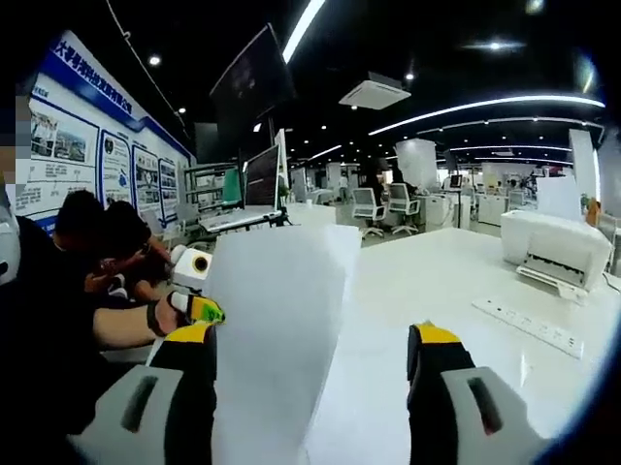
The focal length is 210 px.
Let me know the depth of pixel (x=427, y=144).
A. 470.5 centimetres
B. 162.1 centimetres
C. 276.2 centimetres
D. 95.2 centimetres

A

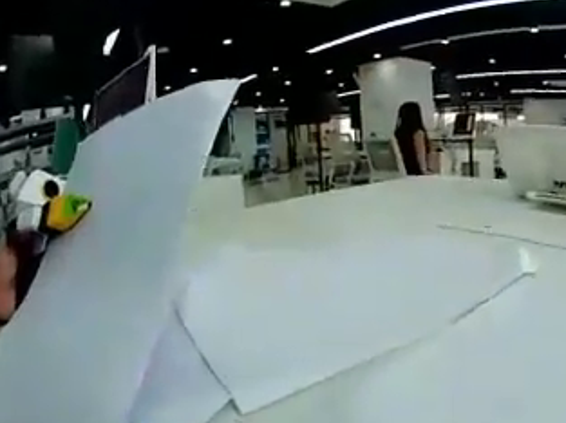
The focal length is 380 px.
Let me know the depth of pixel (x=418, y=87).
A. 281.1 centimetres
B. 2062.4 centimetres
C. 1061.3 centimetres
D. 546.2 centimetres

D

